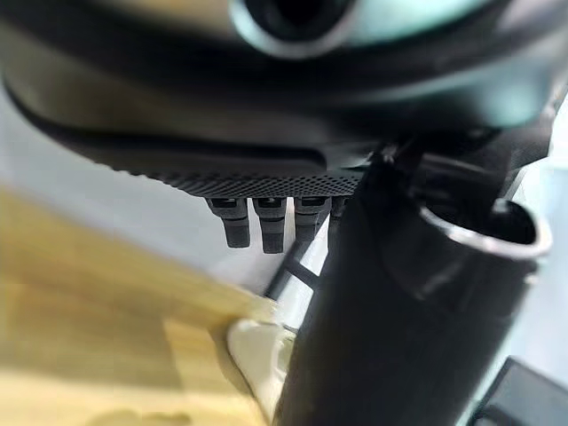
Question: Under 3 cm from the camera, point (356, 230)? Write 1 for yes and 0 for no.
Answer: 0

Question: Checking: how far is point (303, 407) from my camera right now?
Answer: 7.6 cm

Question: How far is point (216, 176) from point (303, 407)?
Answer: 6.9 cm

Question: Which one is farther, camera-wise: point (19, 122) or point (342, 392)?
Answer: point (19, 122)

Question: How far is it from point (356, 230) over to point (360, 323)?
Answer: 2.1 cm

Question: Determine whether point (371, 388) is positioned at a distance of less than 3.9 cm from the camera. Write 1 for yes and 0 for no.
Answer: 0

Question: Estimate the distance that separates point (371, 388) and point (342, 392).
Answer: 0.8 cm

